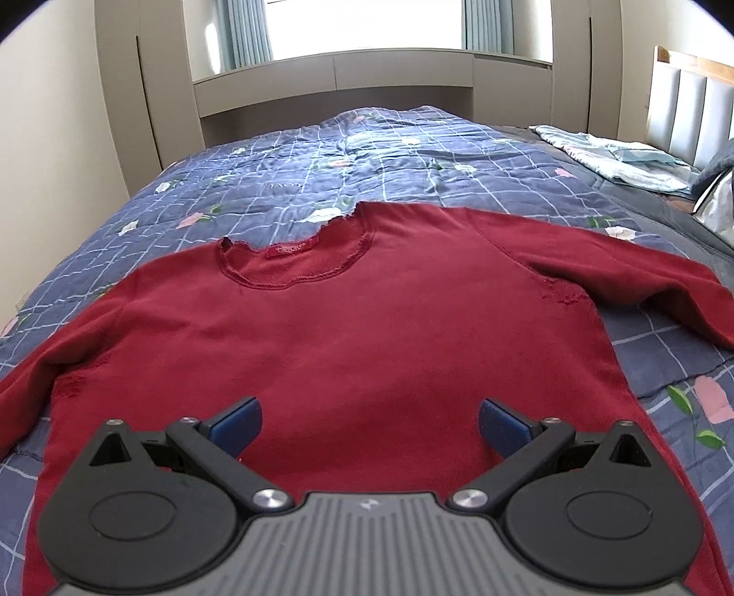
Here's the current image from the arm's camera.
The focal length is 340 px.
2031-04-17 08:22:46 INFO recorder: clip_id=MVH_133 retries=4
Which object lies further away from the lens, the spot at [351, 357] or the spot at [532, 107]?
spot at [532, 107]

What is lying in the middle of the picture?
It is a red long-sleeved top laid out flat.

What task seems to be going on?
A gripper seems to be about to fold a garment that is spread out on a bed.

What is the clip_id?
The clip_id is MVH_133.

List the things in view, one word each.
Shirt, quilt, bed, window, curtains, cabinets, cloth, gripper

